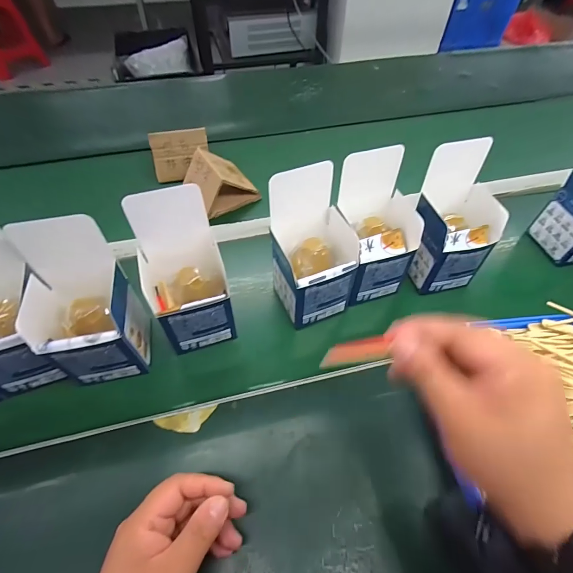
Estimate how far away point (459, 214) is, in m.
0.400
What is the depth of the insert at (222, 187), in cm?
59.6
